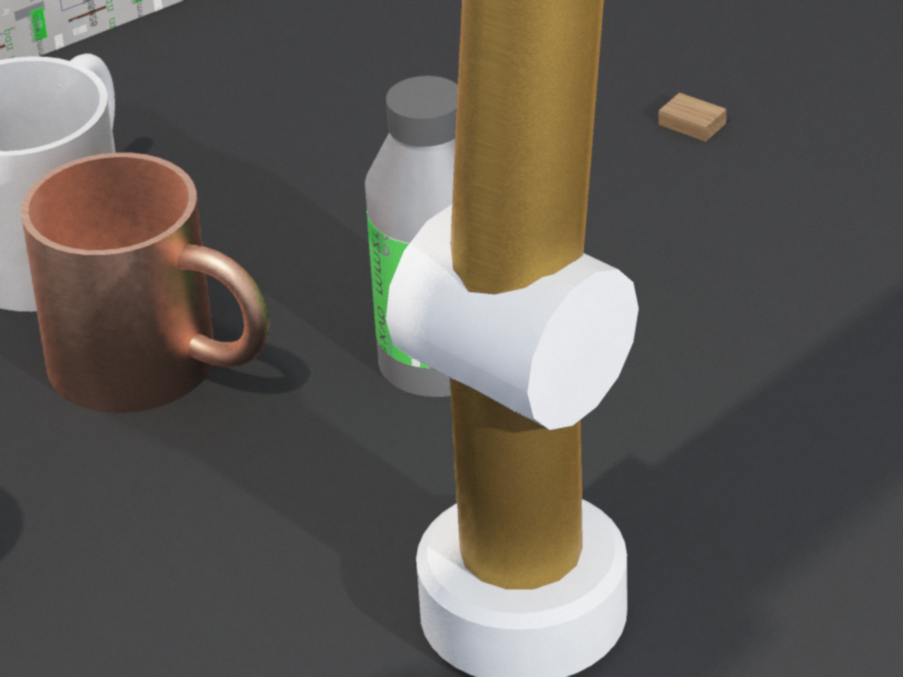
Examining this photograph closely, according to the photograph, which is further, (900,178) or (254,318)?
(900,178)

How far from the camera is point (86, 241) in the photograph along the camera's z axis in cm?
120.4

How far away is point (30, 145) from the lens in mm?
1269

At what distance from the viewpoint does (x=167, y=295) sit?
1153 millimetres

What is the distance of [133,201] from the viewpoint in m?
1.196

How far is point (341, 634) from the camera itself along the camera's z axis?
1072 mm

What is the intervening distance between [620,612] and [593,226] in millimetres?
260

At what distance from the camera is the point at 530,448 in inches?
39.17

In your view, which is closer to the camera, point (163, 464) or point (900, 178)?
point (163, 464)

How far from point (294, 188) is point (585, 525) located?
0.299m

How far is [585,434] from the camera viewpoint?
1.156m

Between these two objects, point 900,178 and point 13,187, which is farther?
point 900,178

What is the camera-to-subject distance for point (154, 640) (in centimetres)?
107.4

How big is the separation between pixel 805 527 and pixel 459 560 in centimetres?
14.5

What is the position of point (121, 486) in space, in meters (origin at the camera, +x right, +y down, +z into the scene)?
(-0.130, 0.058, 1.144)

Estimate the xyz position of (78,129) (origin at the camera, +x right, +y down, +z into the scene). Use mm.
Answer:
(-162, -91, 1258)

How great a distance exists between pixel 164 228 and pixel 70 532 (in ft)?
0.478
